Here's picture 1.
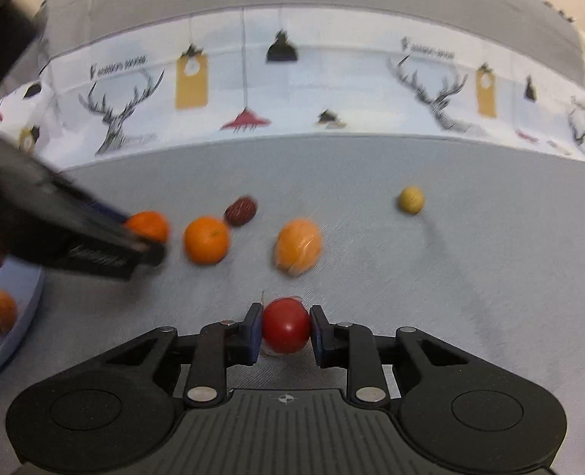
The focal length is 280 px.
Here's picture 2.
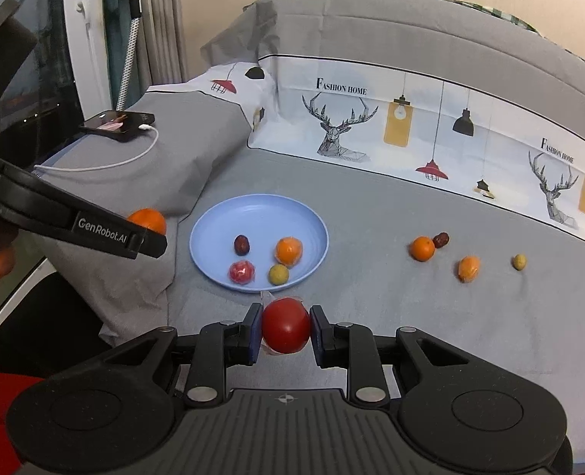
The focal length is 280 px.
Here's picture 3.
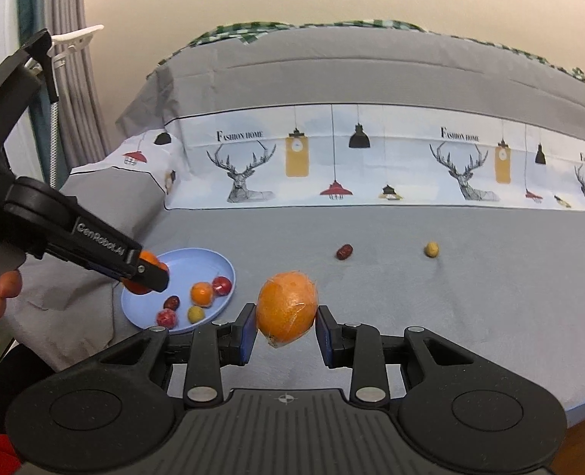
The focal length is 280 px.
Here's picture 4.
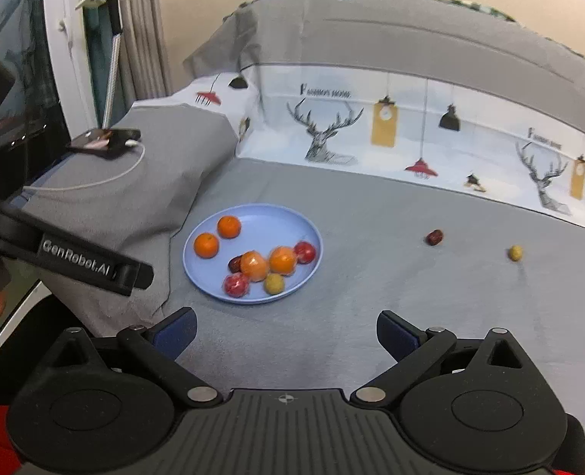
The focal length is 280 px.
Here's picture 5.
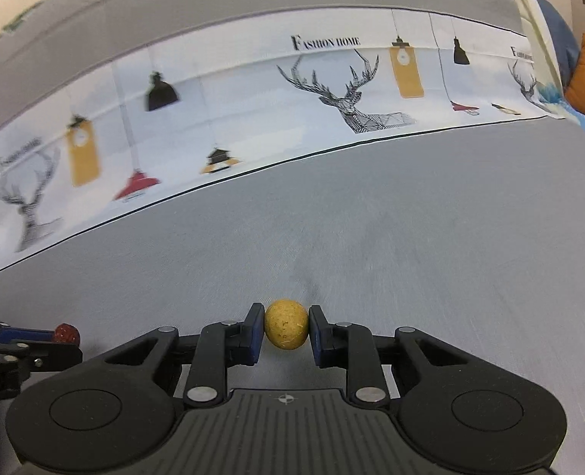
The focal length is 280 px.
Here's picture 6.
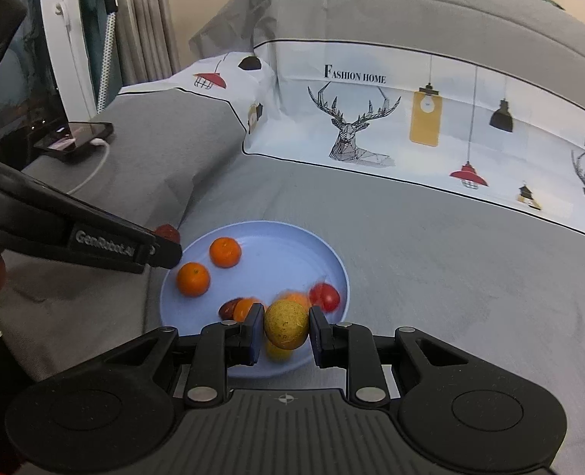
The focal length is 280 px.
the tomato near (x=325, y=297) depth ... 269 millimeters.
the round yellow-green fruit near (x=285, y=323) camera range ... 123 millimeters.
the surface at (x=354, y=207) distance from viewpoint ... 409 millimeters.
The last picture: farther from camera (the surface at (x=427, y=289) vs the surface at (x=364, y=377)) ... The surface at (x=427, y=289).
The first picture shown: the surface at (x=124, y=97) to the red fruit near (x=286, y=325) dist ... 537 millimeters.
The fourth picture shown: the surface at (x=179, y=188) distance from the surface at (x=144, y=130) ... 141 millimeters.
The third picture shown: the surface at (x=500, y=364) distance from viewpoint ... 274 millimeters.
